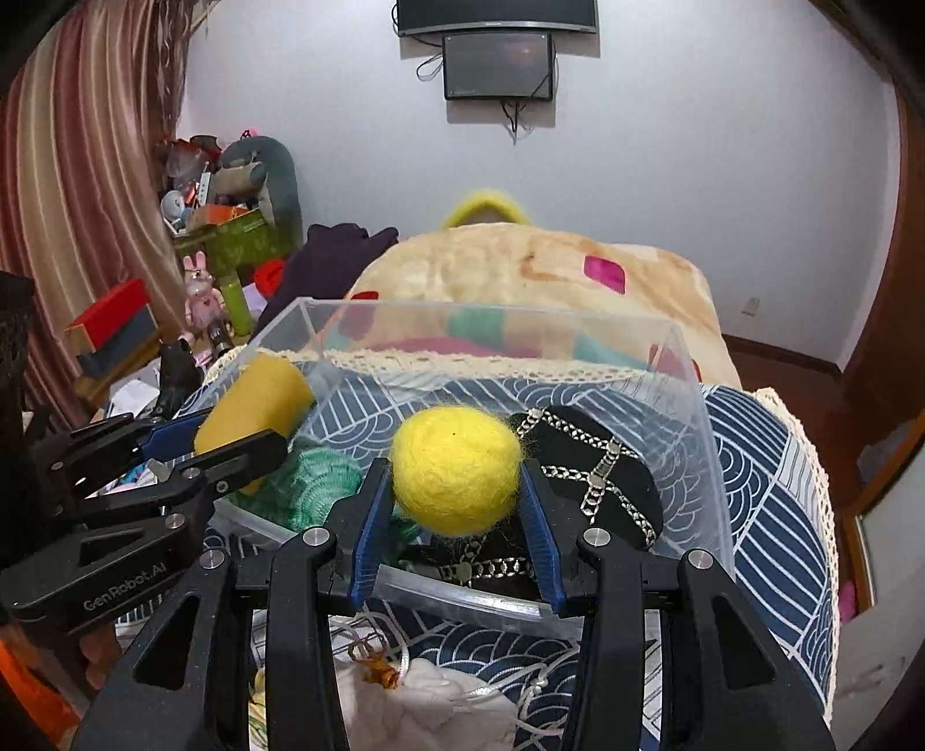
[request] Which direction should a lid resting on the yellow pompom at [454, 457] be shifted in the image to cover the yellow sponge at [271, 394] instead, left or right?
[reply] Left
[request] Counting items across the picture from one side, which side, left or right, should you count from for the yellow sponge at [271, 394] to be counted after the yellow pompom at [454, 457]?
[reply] Right
